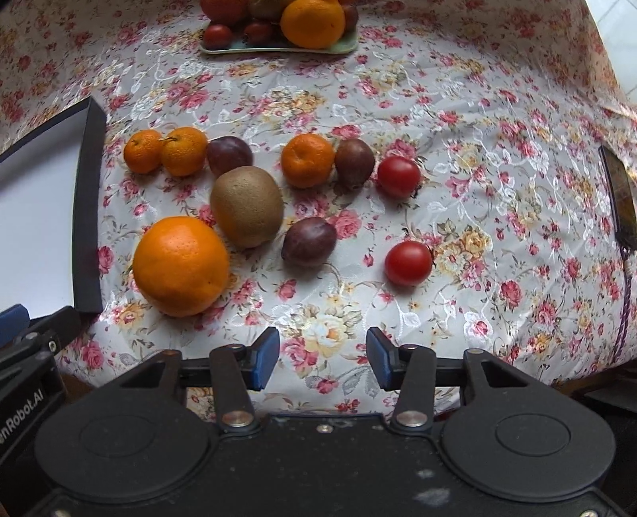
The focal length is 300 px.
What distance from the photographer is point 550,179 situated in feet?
0.853

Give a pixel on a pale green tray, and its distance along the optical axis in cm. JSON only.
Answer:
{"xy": [279, 49], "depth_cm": 25.3}

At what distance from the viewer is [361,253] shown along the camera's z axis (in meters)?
0.224

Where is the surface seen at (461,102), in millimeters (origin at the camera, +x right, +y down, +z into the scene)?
(147, -174, 269)

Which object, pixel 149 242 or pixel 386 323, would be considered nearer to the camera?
pixel 149 242

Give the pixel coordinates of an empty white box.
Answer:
[36,207]

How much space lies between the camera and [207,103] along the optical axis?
0.793 feet

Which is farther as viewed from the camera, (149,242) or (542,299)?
(542,299)

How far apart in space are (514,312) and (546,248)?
8.2 centimetres

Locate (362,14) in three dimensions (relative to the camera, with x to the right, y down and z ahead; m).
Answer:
(0.047, -0.328, 0.291)

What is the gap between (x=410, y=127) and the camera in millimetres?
248

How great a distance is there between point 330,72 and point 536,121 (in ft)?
0.879

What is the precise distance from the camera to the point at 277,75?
25.3 centimetres

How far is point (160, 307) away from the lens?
16.5 centimetres

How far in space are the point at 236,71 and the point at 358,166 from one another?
17.7 centimetres

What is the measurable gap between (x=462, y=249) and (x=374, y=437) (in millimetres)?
212

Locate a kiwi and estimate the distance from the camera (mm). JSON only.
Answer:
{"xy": [247, 206], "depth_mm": 182}

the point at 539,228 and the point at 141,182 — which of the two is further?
the point at 539,228

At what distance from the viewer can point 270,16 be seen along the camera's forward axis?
0.766 feet

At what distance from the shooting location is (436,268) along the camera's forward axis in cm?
22.6
